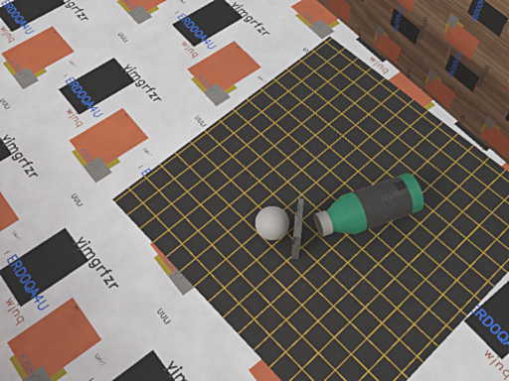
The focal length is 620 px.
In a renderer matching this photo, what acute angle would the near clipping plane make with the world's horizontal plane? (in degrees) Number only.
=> 29
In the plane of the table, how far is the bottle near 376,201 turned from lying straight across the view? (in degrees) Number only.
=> 21
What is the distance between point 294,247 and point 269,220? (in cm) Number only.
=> 4
